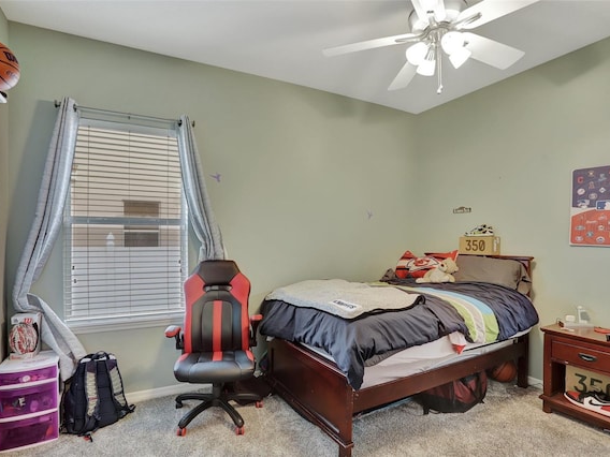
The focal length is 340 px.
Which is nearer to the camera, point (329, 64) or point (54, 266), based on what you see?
point (54, 266)

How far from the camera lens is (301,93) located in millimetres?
3352

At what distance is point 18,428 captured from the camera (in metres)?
2.09

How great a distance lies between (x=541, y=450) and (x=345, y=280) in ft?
6.25

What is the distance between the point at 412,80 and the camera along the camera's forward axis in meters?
3.27

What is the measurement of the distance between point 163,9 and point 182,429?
8.84 ft

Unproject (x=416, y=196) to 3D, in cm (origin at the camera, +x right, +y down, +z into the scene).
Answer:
(132, -38, 415)

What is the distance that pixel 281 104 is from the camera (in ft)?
10.7

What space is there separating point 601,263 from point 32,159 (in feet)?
13.9

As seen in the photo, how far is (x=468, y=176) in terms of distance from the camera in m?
3.63

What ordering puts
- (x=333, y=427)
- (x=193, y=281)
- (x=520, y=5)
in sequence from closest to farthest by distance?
(x=520, y=5) < (x=333, y=427) < (x=193, y=281)

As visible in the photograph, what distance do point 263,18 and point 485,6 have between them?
134cm

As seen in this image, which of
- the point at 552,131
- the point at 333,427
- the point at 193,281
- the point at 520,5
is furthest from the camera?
the point at 552,131

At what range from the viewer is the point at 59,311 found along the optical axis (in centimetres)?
239

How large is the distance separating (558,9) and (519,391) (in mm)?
2867

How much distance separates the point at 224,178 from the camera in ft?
9.70

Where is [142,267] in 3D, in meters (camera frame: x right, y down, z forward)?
(-1.28, 0.31, 2.67)

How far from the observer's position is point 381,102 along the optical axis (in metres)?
3.81

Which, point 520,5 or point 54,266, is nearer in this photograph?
point 520,5

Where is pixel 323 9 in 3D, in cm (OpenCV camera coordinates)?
(12, -141, 221)

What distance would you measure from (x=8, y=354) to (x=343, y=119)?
3378 mm

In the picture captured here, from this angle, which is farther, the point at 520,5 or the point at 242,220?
the point at 242,220

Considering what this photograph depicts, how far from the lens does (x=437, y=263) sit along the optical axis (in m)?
3.40
